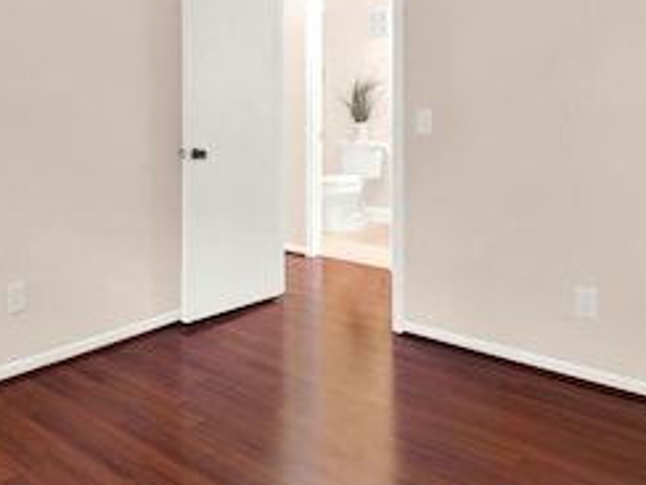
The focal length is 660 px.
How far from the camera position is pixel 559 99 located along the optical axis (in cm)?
332

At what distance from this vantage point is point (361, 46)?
7098 millimetres

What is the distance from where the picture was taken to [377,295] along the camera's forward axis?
14.9ft

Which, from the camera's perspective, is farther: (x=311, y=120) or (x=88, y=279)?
(x=311, y=120)

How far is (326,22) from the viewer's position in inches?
286

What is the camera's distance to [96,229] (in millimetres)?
3210

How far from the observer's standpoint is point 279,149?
13.7ft

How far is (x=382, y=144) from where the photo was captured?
7060mm

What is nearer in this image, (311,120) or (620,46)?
(620,46)

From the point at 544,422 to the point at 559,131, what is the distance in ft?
4.10

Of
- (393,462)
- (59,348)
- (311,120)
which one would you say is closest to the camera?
(393,462)

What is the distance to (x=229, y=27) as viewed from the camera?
3666 mm

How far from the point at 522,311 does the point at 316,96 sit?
2359 mm

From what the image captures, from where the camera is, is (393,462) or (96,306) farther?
(96,306)

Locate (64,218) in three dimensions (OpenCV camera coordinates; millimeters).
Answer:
(-1242, -104, 3028)

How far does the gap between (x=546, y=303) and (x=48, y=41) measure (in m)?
2.61

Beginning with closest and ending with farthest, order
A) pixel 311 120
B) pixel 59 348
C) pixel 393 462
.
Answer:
pixel 393 462 < pixel 59 348 < pixel 311 120

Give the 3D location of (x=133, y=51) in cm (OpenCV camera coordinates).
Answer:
(-99, -99, 324)

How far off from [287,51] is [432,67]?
1.84 metres

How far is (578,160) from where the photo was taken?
3.33 m

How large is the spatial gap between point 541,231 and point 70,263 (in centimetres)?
222

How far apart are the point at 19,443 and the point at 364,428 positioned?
1.31 m

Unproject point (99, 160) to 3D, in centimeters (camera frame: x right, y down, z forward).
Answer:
(-112, -40, 315)
